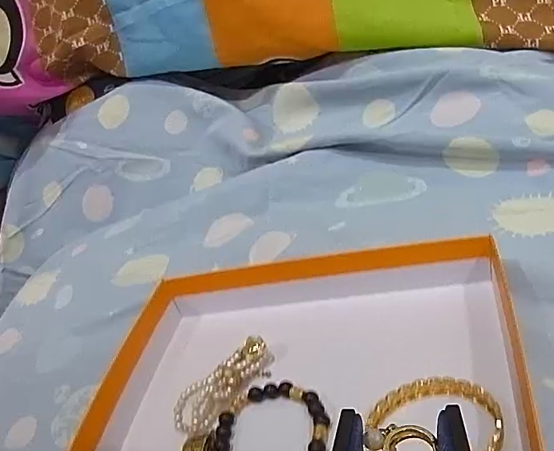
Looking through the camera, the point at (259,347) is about 26 cm away.
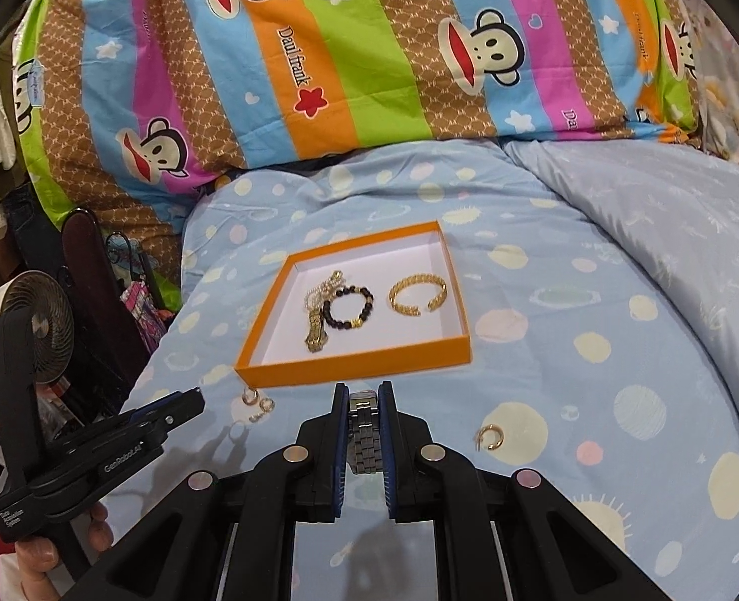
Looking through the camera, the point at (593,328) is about 22 cm away.
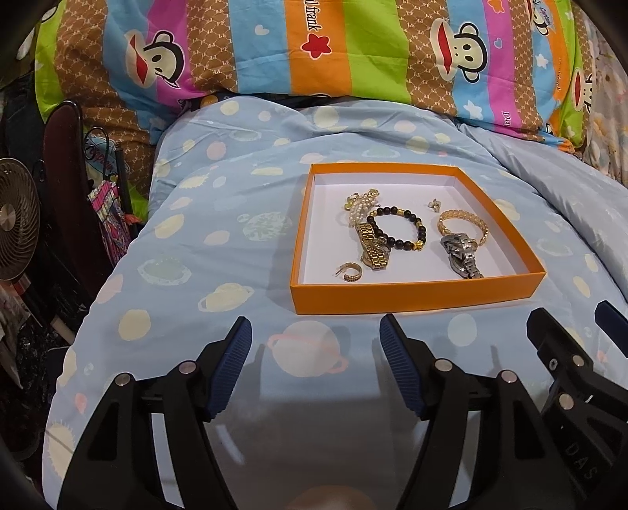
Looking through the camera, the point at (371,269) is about 19 cm away.
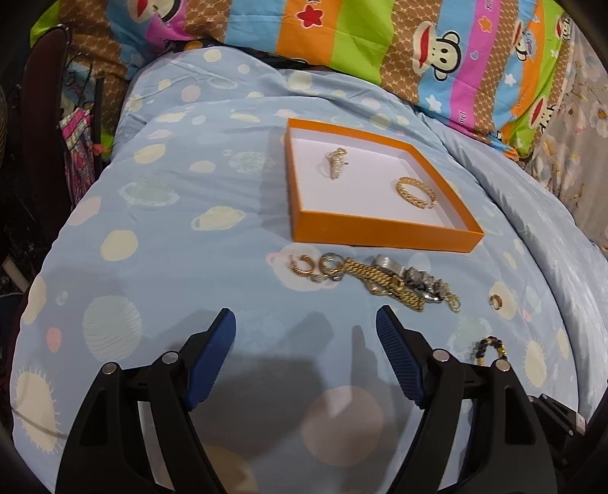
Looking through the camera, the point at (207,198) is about 20 cm away.
